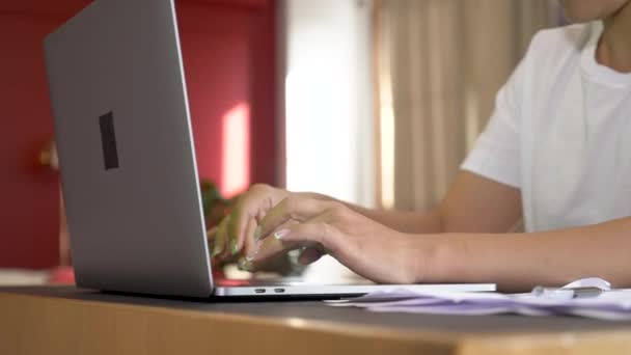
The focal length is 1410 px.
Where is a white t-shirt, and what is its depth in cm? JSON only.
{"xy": [561, 134], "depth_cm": 169.0}
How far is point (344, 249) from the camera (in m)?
1.173
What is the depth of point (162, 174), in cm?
116.3
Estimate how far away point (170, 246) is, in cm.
117.0
